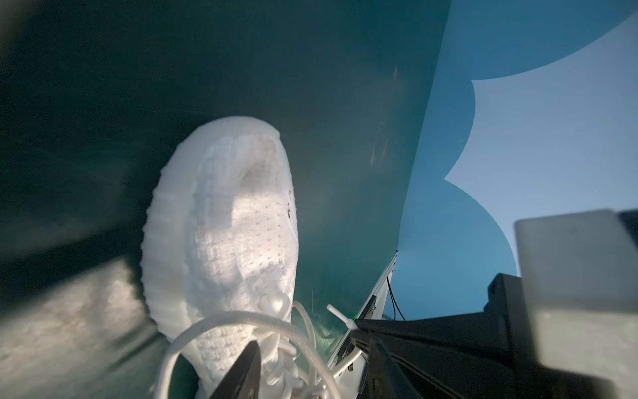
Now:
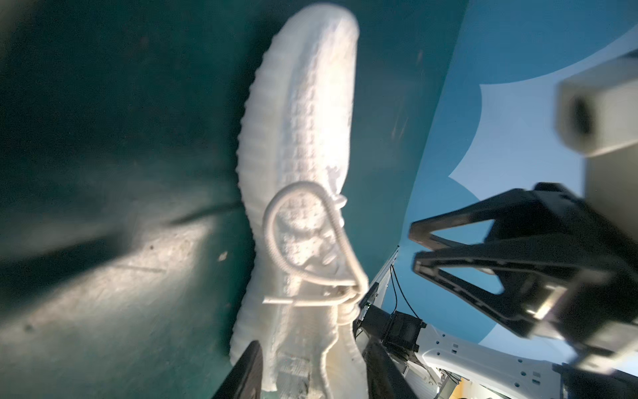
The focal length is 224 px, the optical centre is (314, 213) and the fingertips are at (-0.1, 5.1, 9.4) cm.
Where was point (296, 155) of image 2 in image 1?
[205, 289]
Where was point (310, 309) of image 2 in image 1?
out of view
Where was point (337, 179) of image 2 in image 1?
[282, 278]
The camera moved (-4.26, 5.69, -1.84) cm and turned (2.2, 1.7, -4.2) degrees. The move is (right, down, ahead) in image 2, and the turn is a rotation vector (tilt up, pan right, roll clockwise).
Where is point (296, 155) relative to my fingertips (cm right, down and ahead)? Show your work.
Match in image 1: (205, 289)
Lens distortion: small
With the camera's turn undone = (205, 289) rotated by (-2.2, -1.7, 4.2) degrees = (189, 291)
Shift in y = 291 - 155 = 136 px
Pixels from centre = 291 - 213 = 78 px
Depth = (focal length · move down - pixels from centre · move ahead) / shift = (224 · 5.69 - 78 · (-1.84)) / 136 = (1274.56 - (-143.52)) / 136 = 1418.08 / 136 = 10.4 cm
Right of the camera ≈ -0.8 cm
Down from the camera ≈ -2.5 cm
From the fingertips = (right, down, depth) - fingertips = (-0.8, -2.5, 10.4) - (-0.1, 5.1, 9.4) = (-0.7, -7.6, 1.0) cm
Would closing now pinch that exact spot? no
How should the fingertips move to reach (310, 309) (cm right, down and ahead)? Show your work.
Match in image 1: out of view, so can't triangulate
Depth ≈ 13.7 cm
Right of the camera ≈ -0.3 cm
Down from the camera ≈ 5.4 cm
From the fingertips = (right, down, depth) - fingertips = (-0.3, 5.4, 13.7) - (-0.1, 5.1, 9.4) = (-0.2, 0.3, 4.3) cm
Would closing now pinch that exact spot? no
